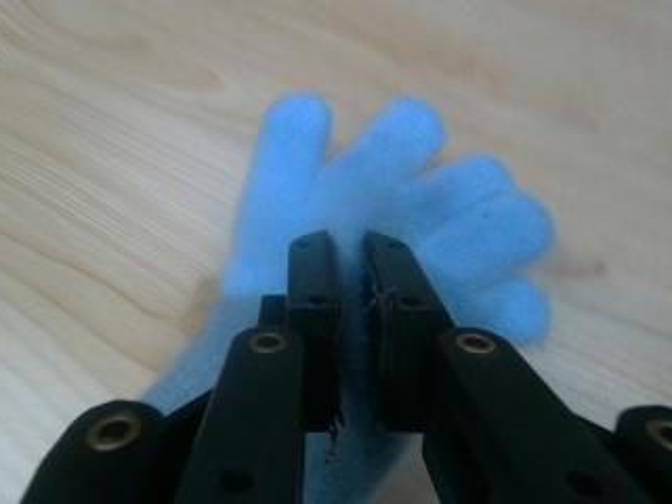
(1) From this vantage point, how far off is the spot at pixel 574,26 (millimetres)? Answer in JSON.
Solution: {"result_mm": 215}
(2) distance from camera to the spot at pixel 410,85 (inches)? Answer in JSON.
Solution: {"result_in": 7.8}
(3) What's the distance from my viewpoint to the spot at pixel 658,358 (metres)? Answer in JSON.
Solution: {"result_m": 0.154}
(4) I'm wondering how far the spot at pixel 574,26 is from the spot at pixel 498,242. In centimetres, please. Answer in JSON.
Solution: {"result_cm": 13.9}
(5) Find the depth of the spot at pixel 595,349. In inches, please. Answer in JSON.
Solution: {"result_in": 6.1}
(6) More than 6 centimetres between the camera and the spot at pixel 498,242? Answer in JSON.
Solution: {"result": true}
